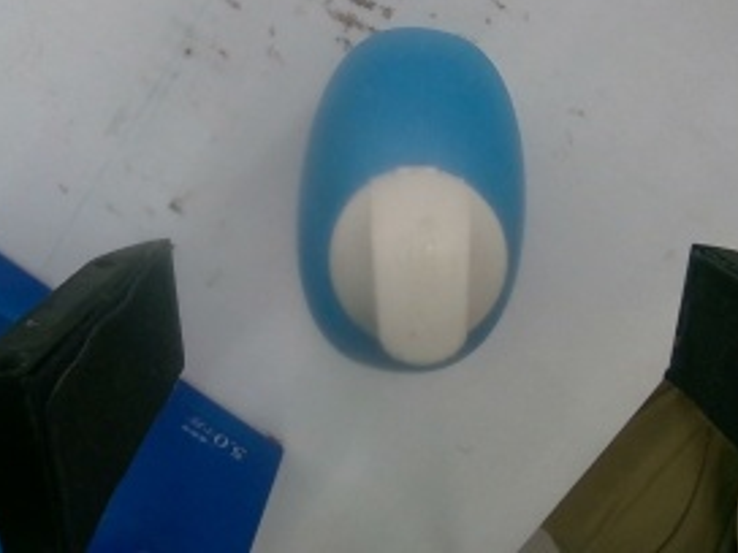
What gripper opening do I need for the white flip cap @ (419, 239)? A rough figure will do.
3 cm
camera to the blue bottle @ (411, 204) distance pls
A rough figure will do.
10 cm
